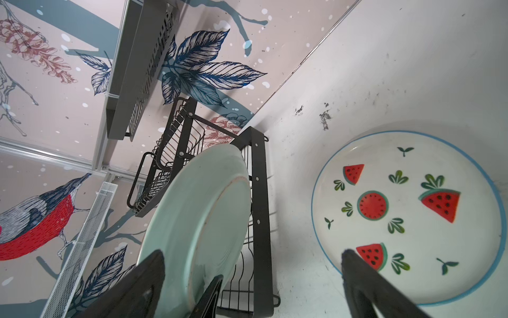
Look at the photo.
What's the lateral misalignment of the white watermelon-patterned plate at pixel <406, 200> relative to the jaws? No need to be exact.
20 cm to the right

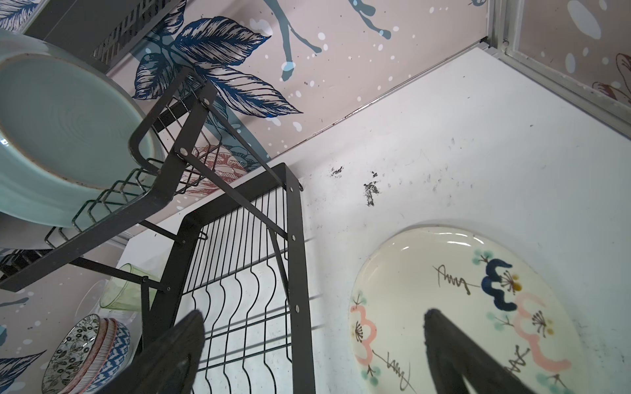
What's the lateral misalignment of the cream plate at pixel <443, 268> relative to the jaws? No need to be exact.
15 cm to the right

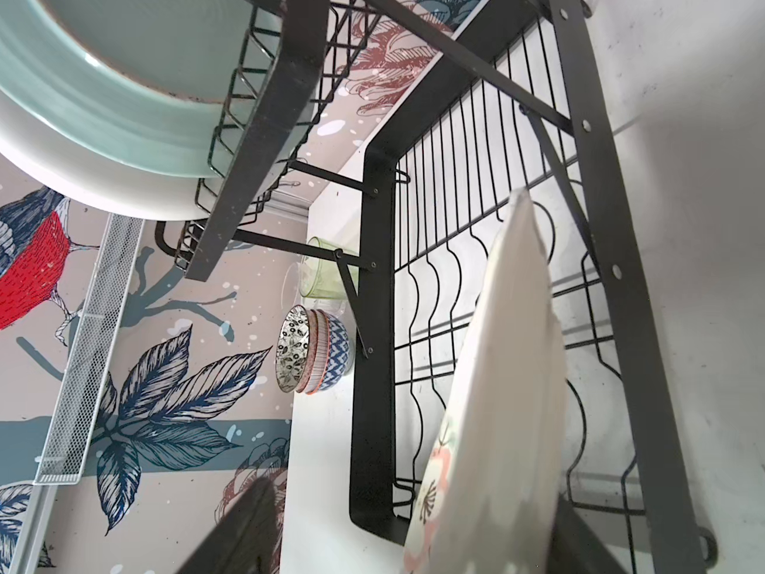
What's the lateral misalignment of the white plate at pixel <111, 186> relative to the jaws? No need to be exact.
17 cm to the left

